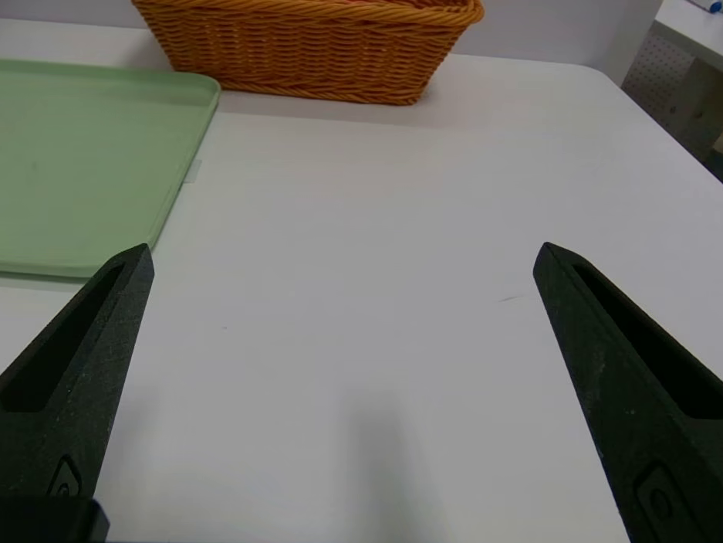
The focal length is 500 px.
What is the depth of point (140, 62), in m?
0.490
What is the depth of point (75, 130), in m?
0.379
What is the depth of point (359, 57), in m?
0.410
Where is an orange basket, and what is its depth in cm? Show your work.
Pixel: (358, 51)
Opposite edges: (165, 52), (447, 52)
Apparent size = 447 - 165 = 282 px
True size ≈ 23.9 cm
Depth = focal length * true size / apparent size = 500 * 23.9 / 282 = 42.4 cm
